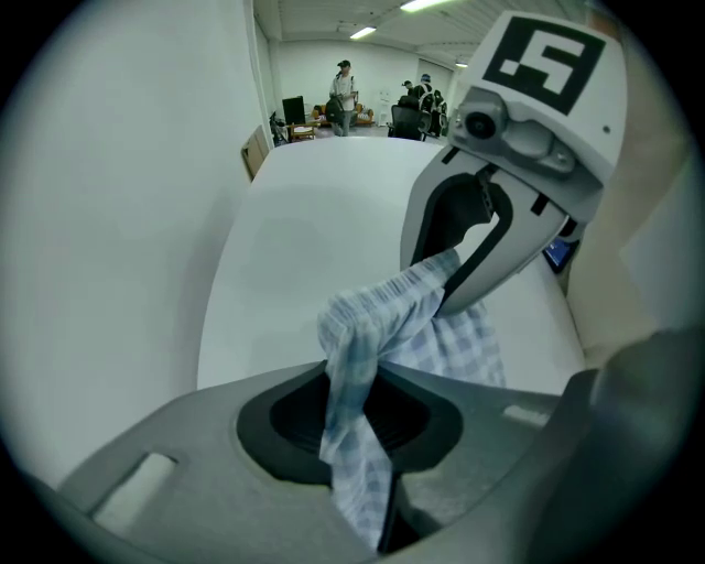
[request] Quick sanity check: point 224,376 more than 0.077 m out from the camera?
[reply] Yes.
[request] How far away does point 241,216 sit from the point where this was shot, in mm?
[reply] 250 mm.
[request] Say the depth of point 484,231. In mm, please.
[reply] 231 mm.
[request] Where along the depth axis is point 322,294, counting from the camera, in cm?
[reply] 18.1 cm.
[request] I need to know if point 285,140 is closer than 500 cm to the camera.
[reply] Yes.
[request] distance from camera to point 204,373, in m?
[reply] 0.134 m.
